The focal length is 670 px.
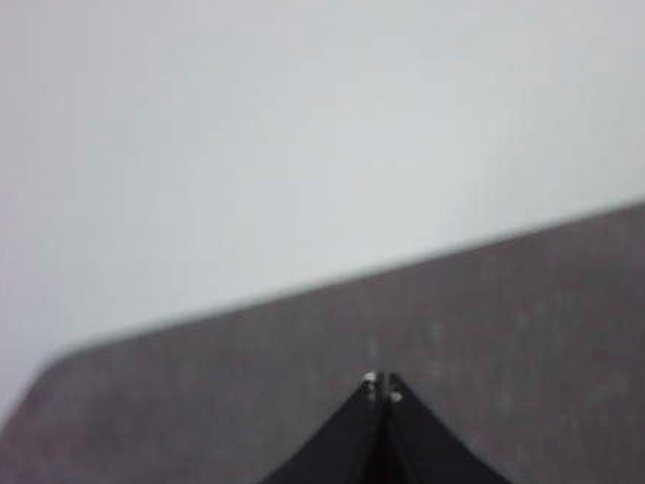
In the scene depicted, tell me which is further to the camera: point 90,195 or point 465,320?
point 90,195

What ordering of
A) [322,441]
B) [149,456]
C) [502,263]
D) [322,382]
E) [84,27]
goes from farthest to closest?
1. [502,263]
2. [84,27]
3. [322,382]
4. [149,456]
5. [322,441]

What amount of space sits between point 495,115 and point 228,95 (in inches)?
11.90

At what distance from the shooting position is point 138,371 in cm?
72.5

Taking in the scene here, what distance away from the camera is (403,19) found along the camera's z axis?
72.3cm

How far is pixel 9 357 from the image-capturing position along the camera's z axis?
82.1cm

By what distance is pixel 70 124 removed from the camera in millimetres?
737

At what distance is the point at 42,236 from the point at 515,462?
573 millimetres

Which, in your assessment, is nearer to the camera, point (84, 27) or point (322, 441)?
point (322, 441)

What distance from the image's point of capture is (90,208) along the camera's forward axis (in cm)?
77.0

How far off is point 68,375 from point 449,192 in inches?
18.77

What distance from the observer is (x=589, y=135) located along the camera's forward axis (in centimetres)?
78.8

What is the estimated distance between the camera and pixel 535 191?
807 millimetres

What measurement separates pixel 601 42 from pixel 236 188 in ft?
1.47

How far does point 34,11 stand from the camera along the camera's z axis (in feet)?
2.29

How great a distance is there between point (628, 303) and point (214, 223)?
1.491ft

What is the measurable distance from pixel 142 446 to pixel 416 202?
1.336 feet

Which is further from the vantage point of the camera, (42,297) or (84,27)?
(42,297)

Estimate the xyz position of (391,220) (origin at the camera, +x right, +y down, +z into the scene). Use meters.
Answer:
(0.084, -0.026, 0.805)

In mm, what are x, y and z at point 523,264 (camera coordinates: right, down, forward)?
(224, 25, 734)

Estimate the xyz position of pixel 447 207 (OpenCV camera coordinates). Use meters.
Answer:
(0.152, -0.042, 0.804)

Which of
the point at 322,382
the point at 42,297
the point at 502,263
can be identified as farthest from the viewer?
the point at 42,297

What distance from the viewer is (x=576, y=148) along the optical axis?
792 mm
